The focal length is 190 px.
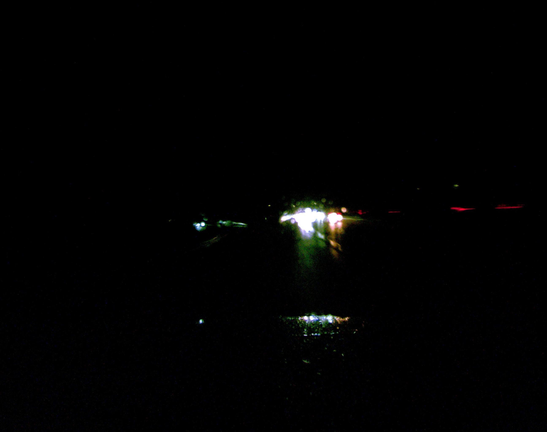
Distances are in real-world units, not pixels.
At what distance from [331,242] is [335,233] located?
467 centimetres

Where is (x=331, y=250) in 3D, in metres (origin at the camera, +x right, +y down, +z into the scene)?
(2.57, 1.46, 8.73)

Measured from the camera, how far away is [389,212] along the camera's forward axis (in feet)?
102

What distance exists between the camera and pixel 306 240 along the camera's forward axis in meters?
12.3

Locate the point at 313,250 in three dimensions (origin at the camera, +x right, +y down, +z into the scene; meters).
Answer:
(1.82, 1.50, 8.91)

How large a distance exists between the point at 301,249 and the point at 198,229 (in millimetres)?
33381

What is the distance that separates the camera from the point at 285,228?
24.1m

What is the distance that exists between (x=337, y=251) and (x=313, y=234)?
260 inches

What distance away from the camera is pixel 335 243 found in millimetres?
10680

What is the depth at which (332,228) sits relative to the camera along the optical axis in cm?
2039

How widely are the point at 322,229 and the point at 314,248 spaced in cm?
1132

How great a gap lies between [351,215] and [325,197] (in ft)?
156

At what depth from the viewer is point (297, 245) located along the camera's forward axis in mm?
10465

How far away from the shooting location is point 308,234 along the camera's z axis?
52.1 feet

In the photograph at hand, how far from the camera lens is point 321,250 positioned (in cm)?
873

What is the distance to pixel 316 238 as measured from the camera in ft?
42.6

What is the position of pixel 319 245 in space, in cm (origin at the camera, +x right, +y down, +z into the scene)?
(234, 145, 1008)
